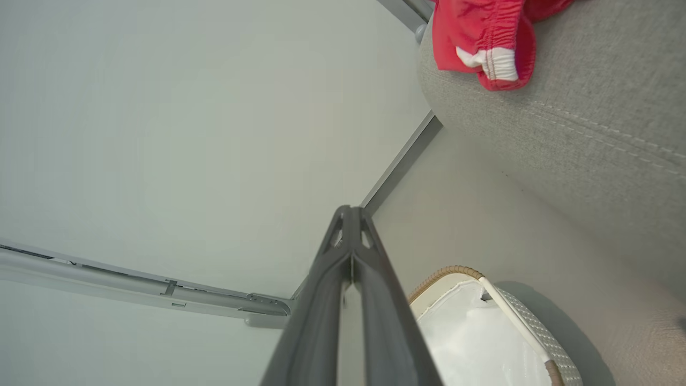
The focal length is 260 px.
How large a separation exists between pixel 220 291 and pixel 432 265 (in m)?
0.719

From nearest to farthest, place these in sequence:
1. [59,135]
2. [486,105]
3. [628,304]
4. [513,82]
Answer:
[513,82], [486,105], [628,304], [59,135]

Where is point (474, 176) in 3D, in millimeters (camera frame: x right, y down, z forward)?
(304, -37, 600)

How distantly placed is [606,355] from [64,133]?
1046 mm

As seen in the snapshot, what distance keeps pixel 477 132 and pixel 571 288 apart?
304 millimetres

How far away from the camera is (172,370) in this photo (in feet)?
2.017

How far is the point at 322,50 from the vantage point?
57.1 cm

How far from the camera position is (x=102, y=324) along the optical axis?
1.983 feet

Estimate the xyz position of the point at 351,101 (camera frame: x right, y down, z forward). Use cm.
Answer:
(2.5, -22.3, 64.3)

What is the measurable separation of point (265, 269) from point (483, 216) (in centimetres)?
69.7

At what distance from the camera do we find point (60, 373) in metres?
0.498

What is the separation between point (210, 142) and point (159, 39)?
0.751 ft

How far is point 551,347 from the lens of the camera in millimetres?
287

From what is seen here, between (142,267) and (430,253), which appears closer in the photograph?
(430,253)

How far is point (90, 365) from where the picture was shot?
0.535 meters

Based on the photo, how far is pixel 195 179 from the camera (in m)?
0.678

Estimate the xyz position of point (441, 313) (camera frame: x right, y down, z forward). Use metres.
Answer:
(0.173, 0.210, 0.450)

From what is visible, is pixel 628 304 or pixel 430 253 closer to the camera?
pixel 628 304

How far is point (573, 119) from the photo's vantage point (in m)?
0.165

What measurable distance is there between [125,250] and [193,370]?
0.395 metres

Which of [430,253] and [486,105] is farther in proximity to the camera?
[430,253]

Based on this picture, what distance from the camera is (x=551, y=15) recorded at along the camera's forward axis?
172 millimetres

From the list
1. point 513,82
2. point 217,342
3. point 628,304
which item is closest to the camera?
point 513,82
